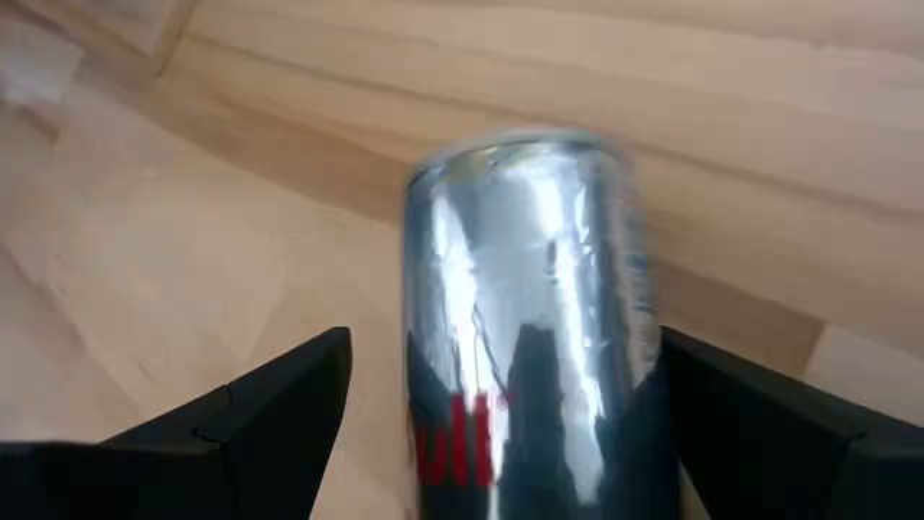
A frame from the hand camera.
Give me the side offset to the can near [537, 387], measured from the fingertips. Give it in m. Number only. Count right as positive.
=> +0.003
